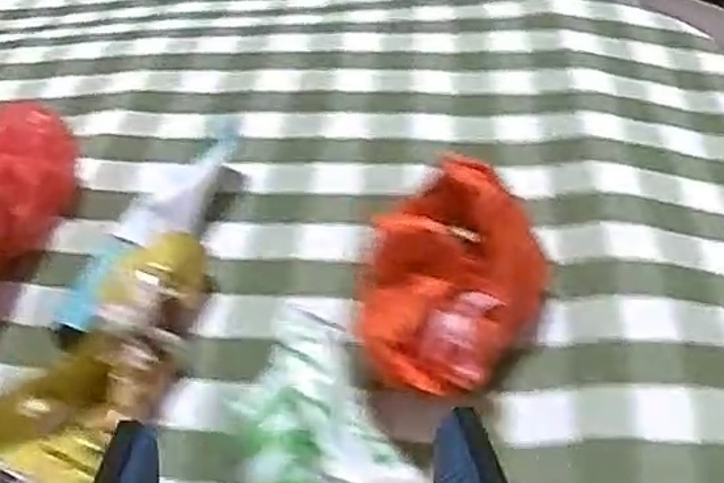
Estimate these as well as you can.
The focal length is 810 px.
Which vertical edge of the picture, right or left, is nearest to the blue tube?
left

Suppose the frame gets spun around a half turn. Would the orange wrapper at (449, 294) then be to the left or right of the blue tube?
left

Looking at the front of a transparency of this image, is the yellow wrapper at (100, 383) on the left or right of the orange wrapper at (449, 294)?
left

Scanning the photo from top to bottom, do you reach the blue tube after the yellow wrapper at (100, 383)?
no

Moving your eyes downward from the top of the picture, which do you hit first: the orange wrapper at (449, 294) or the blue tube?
the blue tube

